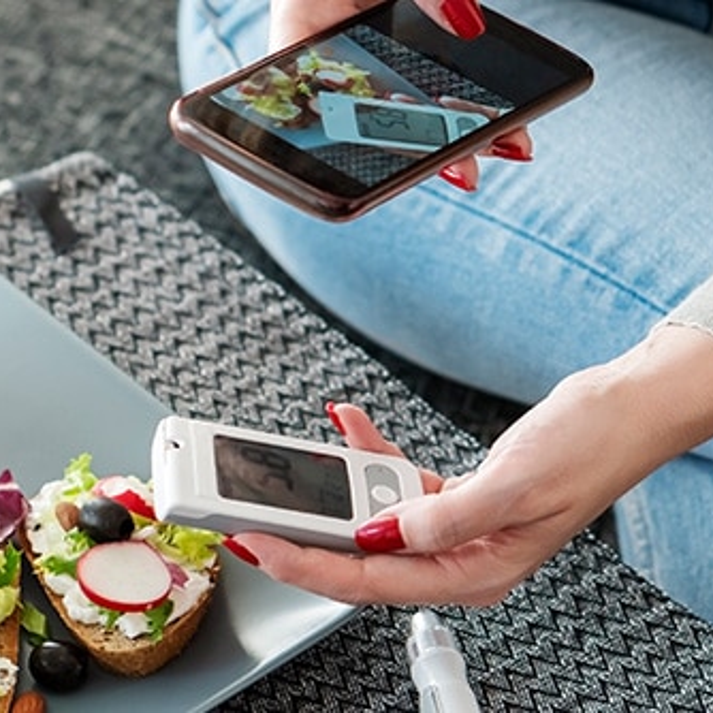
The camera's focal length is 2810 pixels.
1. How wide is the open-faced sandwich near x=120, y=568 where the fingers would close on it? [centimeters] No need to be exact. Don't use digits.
Five centimetres.
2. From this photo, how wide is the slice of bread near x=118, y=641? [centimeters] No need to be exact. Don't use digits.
Six centimetres.
